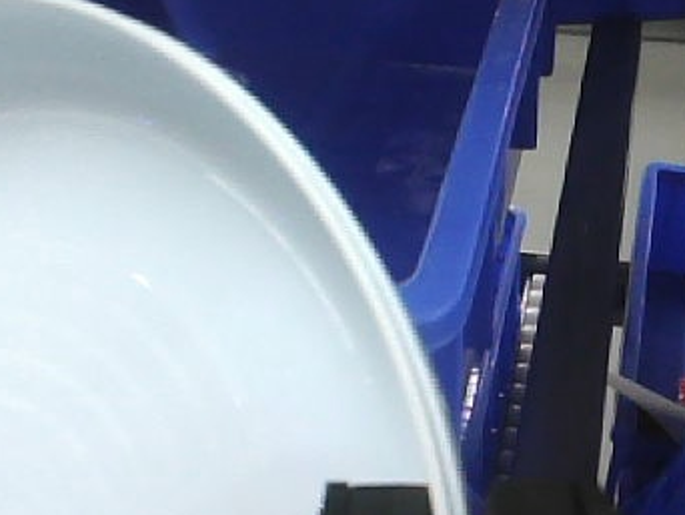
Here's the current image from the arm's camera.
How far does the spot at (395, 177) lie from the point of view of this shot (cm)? 66.1 centimeters.
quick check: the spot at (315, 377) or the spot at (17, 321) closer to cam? The spot at (315, 377).
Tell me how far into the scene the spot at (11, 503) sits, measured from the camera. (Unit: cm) 16.4 centimeters.
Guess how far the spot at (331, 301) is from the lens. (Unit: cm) 14.1 centimeters.
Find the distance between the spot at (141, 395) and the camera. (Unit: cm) 15.3 centimeters.
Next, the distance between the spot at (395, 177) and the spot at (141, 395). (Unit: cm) 51.7 centimeters.
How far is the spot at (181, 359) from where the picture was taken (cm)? 15.1 centimeters.
